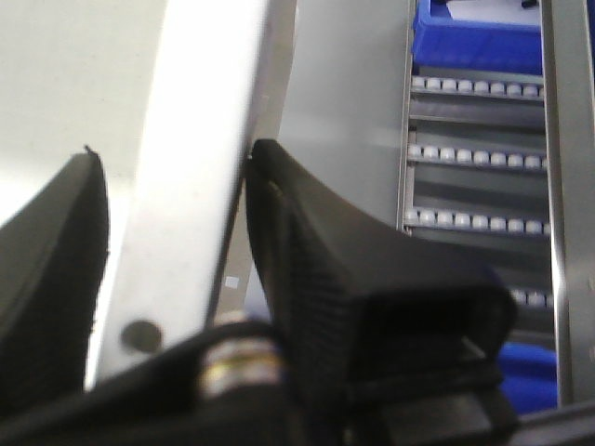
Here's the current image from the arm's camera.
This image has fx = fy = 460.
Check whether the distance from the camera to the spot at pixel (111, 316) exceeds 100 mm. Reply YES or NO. NO.
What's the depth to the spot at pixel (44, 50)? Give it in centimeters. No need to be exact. 27 cm.
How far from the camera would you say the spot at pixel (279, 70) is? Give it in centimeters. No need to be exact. 15 cm.
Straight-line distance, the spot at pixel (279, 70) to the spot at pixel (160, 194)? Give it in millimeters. 74 mm.
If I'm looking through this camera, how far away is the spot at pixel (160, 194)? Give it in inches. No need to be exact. 4 in.
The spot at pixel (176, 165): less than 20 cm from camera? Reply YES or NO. YES.
